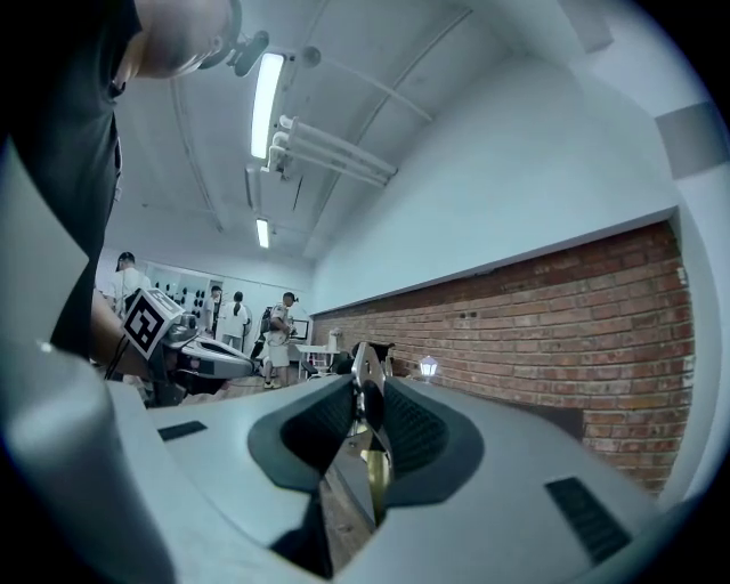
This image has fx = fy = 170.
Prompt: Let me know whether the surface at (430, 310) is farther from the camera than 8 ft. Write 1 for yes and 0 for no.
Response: 0

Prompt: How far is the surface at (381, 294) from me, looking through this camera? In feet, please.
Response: 5.0 ft

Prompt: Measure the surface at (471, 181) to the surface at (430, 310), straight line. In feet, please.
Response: 2.8 ft

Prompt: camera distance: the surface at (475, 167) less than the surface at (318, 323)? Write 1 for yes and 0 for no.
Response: 1

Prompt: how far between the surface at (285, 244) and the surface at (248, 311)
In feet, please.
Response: 6.4 ft

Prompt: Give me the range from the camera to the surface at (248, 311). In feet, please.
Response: 12.4 ft

